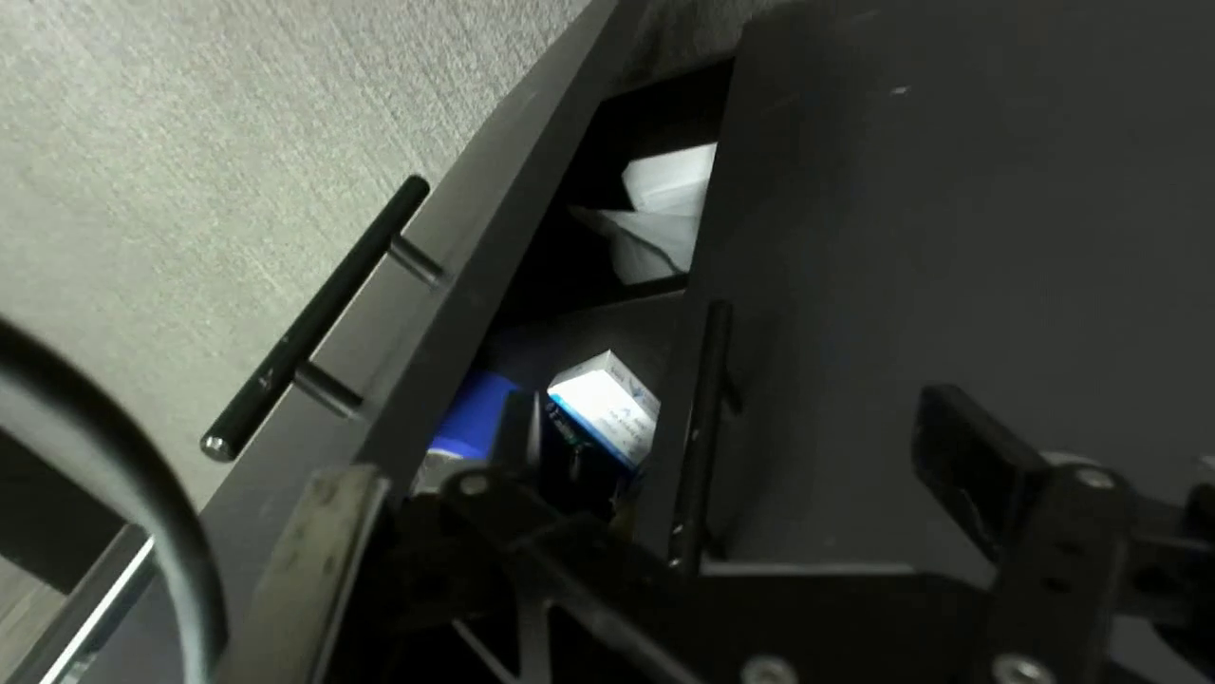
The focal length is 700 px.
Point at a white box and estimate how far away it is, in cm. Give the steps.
Location: (596, 390)
Edge pixels: (588, 430), (638, 380)
Size in pixels = sqrt((638 - 588)^2 + (430 - 380)^2) = 71 px
True size ≈ 5.6 cm
Depth = focal length * true size / size in pixels = 700 * 5.6 / 71 = 55.2 cm
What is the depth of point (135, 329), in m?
1.527
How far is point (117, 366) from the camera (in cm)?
165.2
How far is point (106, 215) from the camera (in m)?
1.290
